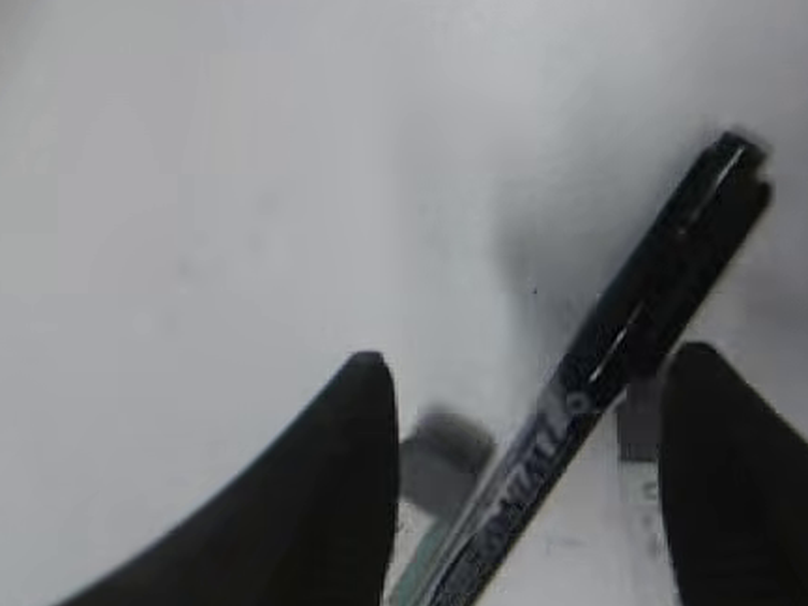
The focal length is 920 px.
tool tip to the pen at pixel (648, 309): 3.8 cm
